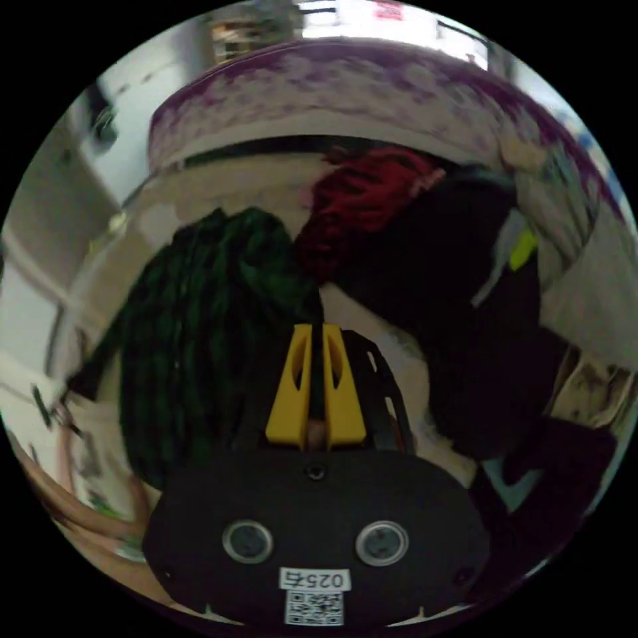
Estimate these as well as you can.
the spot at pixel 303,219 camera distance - 55.1 cm
